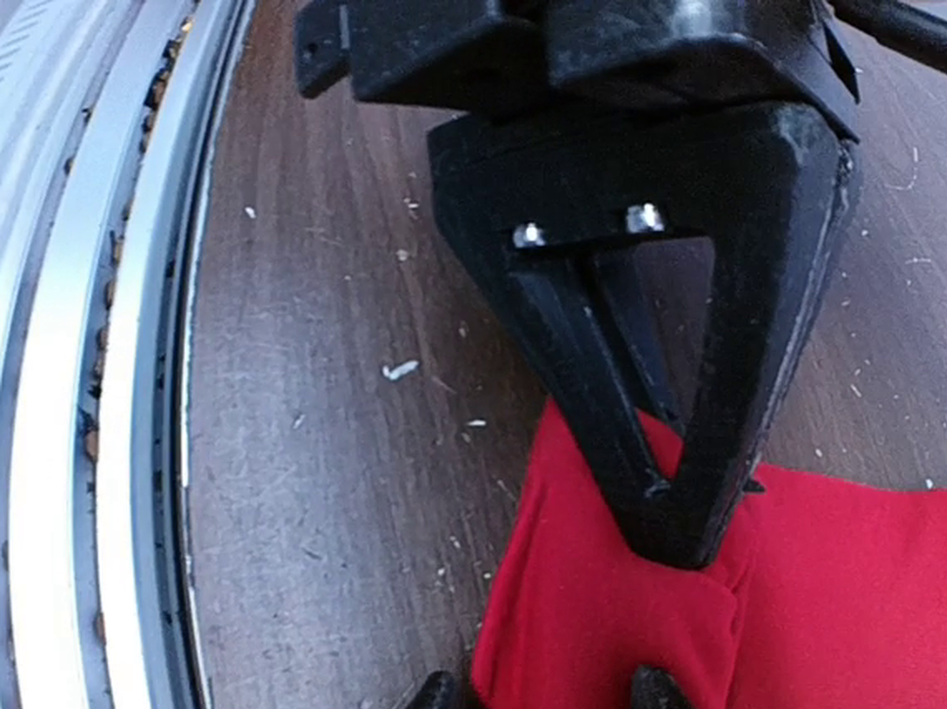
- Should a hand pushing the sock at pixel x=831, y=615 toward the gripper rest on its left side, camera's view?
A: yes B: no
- B
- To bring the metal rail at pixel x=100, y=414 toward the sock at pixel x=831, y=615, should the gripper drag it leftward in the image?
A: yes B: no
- B
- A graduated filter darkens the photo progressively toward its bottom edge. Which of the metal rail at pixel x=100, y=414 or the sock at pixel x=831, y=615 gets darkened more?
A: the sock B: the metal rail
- A
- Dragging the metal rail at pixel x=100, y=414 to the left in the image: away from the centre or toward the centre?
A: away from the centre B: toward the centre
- A
